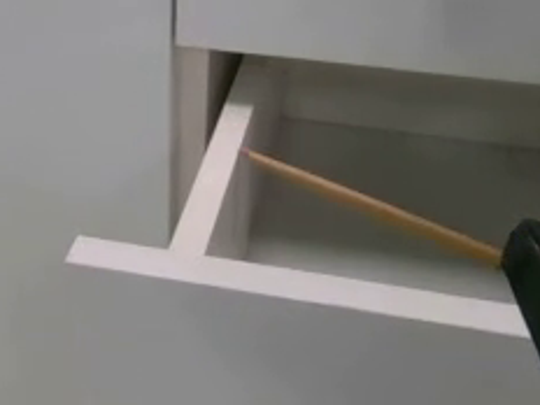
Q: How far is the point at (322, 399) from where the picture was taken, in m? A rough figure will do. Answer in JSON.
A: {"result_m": 0.33}
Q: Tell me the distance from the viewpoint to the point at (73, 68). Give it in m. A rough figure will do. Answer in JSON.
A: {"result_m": 0.48}
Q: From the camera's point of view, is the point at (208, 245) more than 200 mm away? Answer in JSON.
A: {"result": true}
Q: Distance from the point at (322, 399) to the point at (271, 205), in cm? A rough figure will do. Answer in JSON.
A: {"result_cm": 31}
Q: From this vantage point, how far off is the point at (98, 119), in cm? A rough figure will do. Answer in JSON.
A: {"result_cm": 49}
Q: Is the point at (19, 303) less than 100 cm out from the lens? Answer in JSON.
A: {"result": true}
